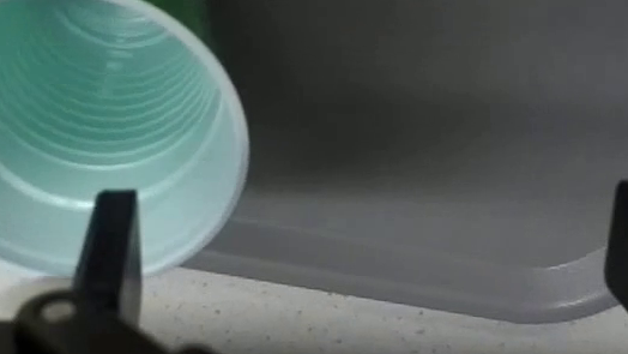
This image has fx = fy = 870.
<question>Who is nearer to the camera, the spot at 106,322 or the spot at 68,76?
A. the spot at 68,76
B. the spot at 106,322</question>
<answer>B.</answer>
<question>i need the depth for the spot at 605,67
A. 358 millimeters
B. 175 millimeters
C. 85 millimeters
D. 42 millimeters</question>
<answer>A.</answer>
<question>Where along the depth axis is the spot at 349,276, counting from the camera?
A. 132 millimeters
B. 400 millimeters
C. 229 millimeters</question>
<answer>B.</answer>
<question>What's the z-distance of the spot at 529,18 from the camera?
A. 341 millimeters
B. 652 millimeters
C. 1246 millimeters</question>
<answer>A.</answer>
<question>Is the spot at 483,131 farther from the camera than the spot at 560,343, or is it the other way around?
A. the spot at 560,343
B. the spot at 483,131</question>
<answer>A.</answer>
<question>distance from the spot at 68,76 to the spot at 529,18?
A. 259 millimeters
B. 174 millimeters</question>
<answer>B.</answer>
<question>Length of the straight line joining the spot at 605,67 and the spot at 483,131?
A. 36 millimeters
B. 52 millimeters</question>
<answer>B.</answer>
